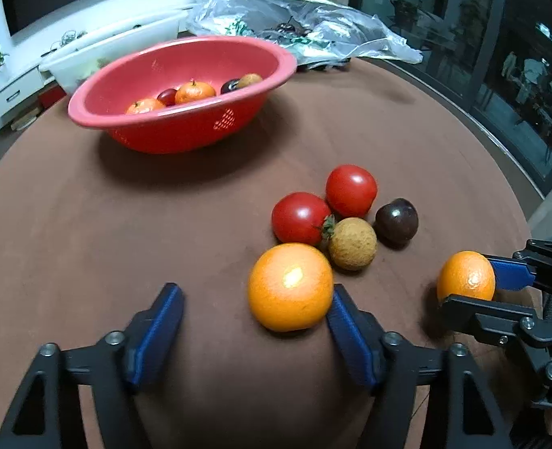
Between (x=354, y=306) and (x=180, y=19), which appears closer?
(x=354, y=306)

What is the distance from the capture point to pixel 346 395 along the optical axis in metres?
0.112

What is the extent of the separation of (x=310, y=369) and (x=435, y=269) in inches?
4.93

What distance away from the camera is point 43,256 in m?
0.133

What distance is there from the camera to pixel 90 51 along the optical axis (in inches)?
7.06

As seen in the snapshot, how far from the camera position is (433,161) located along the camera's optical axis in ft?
0.812

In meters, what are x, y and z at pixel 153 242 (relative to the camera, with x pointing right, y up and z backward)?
(-0.083, -0.012, -0.155)

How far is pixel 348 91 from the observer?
1.019 feet

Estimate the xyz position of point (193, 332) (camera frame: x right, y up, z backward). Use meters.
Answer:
(-0.045, -0.061, -0.126)

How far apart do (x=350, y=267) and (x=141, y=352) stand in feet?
0.391

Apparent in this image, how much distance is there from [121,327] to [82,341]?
0.032 m

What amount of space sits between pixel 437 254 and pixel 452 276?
0.068 metres

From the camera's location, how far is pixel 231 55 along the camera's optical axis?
241 millimetres

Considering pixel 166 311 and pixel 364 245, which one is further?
pixel 364 245

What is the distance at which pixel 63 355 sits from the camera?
5.6 cm

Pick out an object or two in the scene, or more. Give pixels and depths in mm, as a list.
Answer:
- tan round fruit [352,243]: 136 mm
- red basket [180,126]: 153 mm
- dark plum [397,220]: 149 mm

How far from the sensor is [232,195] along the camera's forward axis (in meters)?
0.184

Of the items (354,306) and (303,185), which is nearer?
(354,306)
